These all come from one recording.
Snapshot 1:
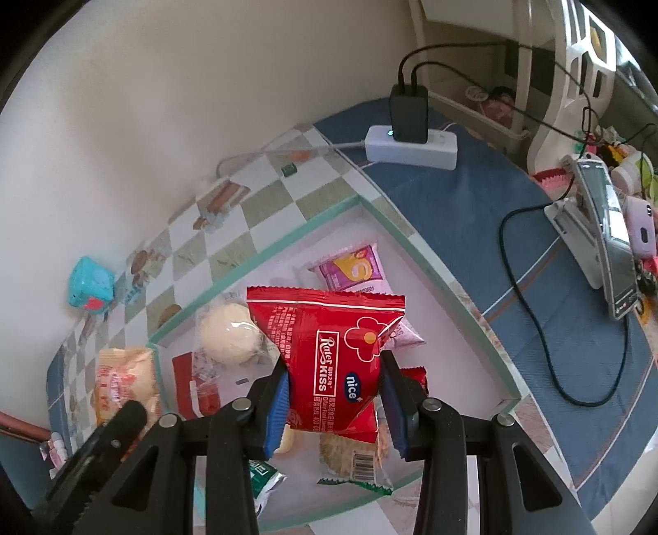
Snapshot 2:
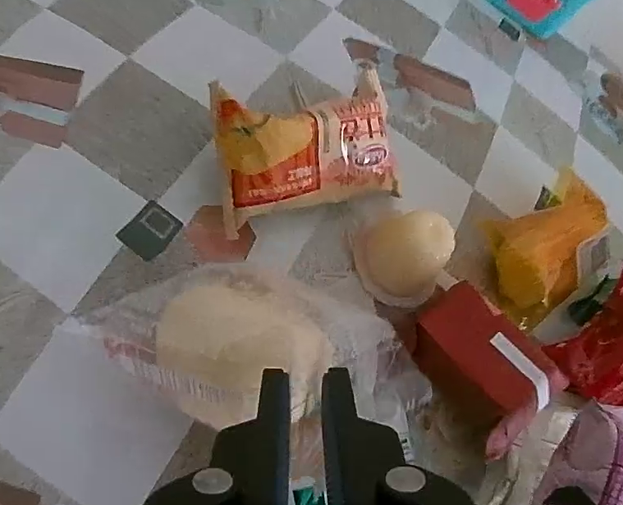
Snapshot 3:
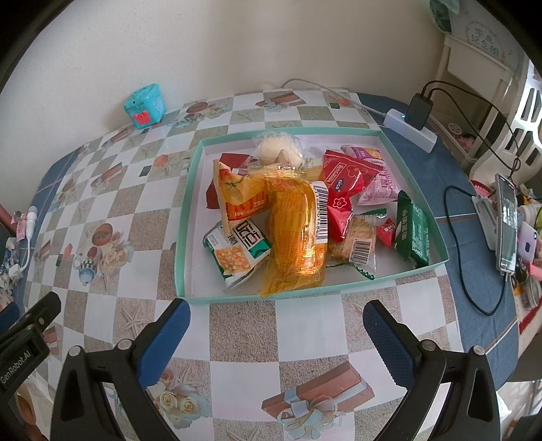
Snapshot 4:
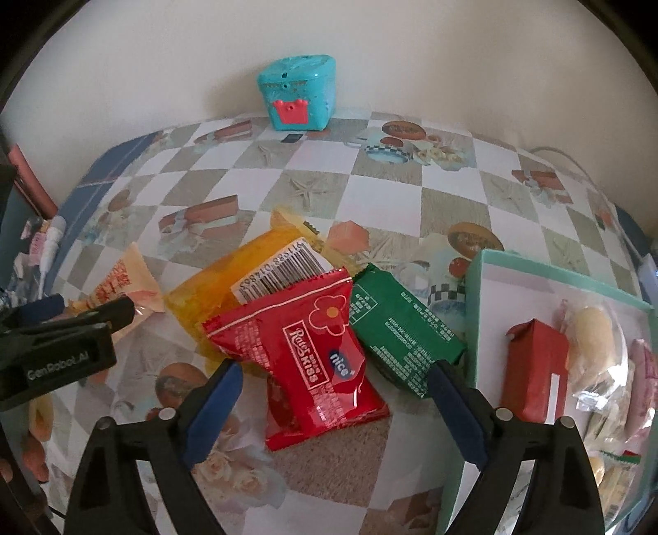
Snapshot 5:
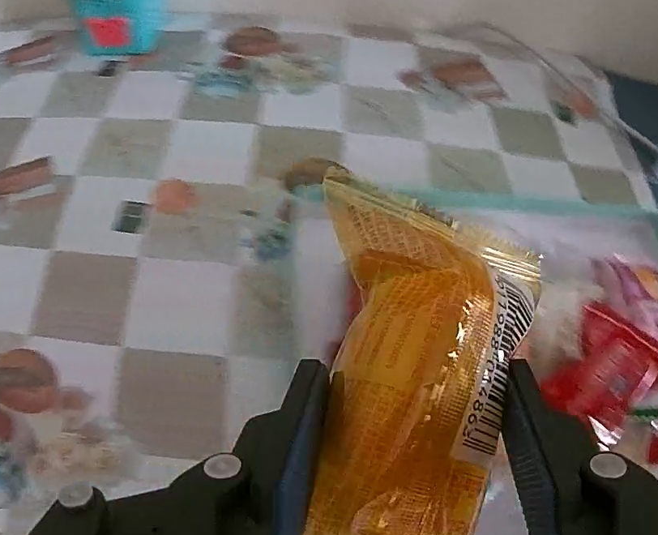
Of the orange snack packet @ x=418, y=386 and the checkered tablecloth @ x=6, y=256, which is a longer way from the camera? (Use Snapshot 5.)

Farther: the checkered tablecloth

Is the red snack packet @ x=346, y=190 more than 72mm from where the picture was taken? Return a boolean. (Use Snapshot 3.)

true

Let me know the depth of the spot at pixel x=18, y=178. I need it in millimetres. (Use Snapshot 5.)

325mm.

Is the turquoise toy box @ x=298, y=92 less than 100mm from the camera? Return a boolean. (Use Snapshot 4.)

false

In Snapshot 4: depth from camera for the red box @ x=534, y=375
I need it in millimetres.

That's 102mm.

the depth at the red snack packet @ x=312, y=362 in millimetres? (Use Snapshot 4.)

100mm from the camera.

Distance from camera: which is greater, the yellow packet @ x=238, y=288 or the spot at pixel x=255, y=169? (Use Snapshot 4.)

The spot at pixel x=255, y=169 is further away.

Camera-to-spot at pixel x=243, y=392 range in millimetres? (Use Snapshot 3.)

About 154mm.

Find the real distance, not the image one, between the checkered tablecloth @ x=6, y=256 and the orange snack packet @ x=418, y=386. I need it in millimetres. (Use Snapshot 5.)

It comes to 313mm.

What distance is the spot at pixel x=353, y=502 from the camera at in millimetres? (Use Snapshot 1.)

Roughly 139mm.

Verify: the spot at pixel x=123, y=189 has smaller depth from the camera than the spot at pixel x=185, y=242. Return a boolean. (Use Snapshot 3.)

false

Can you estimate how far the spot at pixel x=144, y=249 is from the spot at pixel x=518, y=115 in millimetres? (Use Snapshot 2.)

My estimate is 266mm.

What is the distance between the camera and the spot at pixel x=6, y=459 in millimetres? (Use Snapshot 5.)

I'd estimate 231mm.

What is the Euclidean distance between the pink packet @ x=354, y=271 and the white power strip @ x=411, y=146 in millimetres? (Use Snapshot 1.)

Estimated: 183mm.

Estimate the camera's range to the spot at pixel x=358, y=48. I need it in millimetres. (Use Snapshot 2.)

Approximately 298mm.

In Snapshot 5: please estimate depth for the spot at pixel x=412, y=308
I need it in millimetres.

110mm, roughly.

